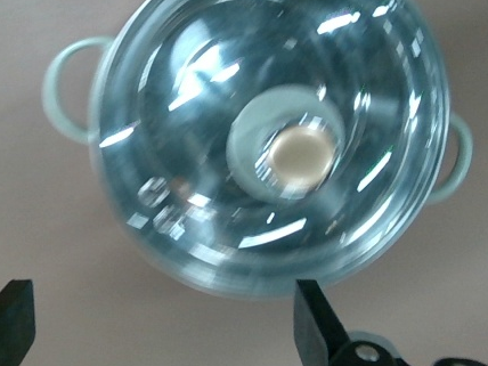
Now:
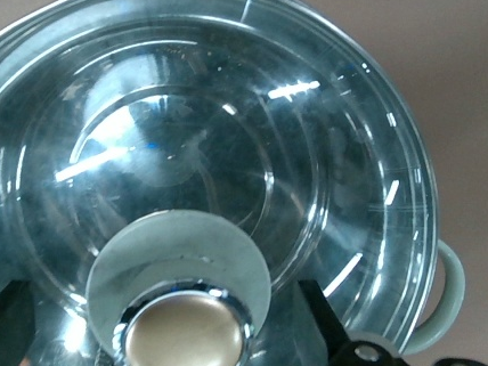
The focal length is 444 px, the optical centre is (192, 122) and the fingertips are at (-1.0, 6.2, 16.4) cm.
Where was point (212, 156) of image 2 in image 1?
[282, 76]
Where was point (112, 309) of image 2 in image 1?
[251, 147]
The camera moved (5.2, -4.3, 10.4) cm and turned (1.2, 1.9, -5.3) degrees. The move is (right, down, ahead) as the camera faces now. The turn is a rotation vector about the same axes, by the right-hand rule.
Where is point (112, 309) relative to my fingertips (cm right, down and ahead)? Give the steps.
Same point in image 1: (251, 147)
Lens distortion: small
Without the rotation = (251, 147) rotated by (-1.2, -1.9, 5.3) degrees = (233, 161)
Disparity in y = 161 - 309 = -148 px
Pixels from centre = 161 - 122 = 39 px
Depth = (focal length * move down - pixels from centre * move ahead) / disparity = (444 * (-4.3) - 39 * 10.4) / (-148) = (-1909.2 - 405.6) / (-148) = -2314.8 / (-148) = 15.6 cm
Right of the camera = (x - centre x) * depth / focal length = (112 - 192) * 15.6 / 444 = -2.8 cm
Down from the camera = (y - centre y) * depth / focal length = (309 - 122) * 15.6 / 444 = 6.6 cm
Offset = (right, down, depth) - fingertips = (-2.8, 6.6, 15.6) - (-1.0, 6.2, 16.4) = (-1.8, 0.4, -0.8) cm
Would the fingertips close on that exact spot? yes
